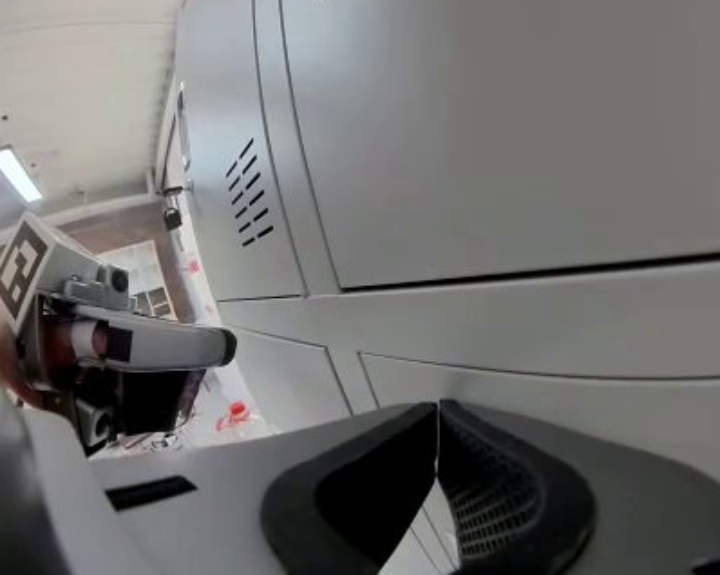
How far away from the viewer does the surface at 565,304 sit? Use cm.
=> 5.8
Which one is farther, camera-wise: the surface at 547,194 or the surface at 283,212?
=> surface at 283,212
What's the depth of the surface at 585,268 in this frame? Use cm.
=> 5.3
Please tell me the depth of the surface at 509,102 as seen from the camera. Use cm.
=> 5.2
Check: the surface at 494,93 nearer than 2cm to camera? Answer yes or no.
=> no
